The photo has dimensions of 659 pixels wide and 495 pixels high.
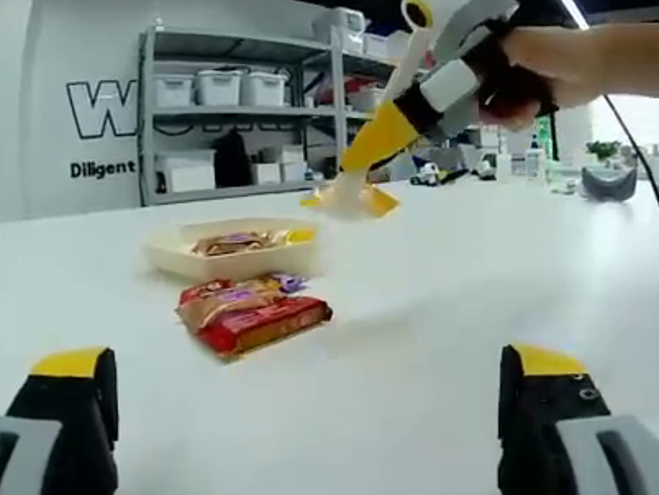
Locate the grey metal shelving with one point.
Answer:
(241,110)

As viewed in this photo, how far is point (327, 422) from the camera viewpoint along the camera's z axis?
0.470 feet

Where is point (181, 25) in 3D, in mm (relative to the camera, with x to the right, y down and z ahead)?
(-1257, -1858, 2302)

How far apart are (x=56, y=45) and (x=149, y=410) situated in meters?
2.97

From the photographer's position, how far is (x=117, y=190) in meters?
2.26

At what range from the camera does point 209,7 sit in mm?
2414

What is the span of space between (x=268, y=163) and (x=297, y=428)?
2.66m

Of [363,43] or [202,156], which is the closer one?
[202,156]

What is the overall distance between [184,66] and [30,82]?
129.7cm

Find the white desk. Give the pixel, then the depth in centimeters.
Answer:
[430, 299], 27.8 centimeters

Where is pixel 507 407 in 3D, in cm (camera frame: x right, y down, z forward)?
(5.4, 5.0, 8.7)

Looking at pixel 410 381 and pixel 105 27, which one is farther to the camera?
pixel 105 27

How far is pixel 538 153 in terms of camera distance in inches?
44.07

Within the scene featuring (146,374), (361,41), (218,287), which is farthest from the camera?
(361,41)

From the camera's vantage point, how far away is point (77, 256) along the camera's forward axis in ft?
1.32

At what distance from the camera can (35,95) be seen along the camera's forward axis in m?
1.67

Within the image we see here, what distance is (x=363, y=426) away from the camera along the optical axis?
0.14 metres

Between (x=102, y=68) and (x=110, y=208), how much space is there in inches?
44.35

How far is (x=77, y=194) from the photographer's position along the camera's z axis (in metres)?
2.06
